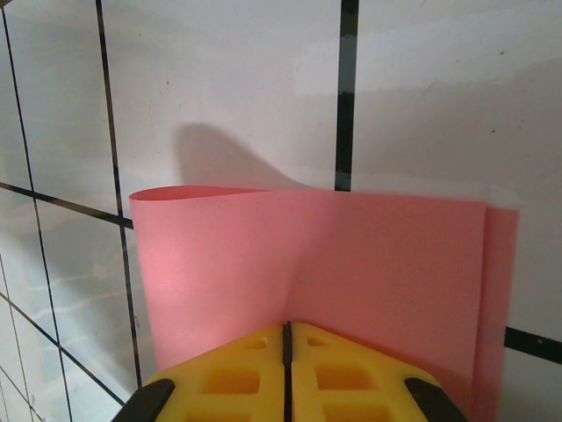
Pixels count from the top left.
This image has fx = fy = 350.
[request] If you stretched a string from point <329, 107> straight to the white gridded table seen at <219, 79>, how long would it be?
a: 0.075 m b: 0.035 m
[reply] b
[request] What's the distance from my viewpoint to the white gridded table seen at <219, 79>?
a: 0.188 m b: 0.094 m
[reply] b
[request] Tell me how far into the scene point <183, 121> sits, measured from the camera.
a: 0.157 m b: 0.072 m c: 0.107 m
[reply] c
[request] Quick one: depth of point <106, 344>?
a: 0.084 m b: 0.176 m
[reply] b
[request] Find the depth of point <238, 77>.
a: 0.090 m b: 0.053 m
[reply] a
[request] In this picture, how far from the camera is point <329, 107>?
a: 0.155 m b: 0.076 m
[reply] b
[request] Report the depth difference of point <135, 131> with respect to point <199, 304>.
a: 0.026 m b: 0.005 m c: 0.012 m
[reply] a
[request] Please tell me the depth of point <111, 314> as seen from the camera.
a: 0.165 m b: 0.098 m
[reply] a
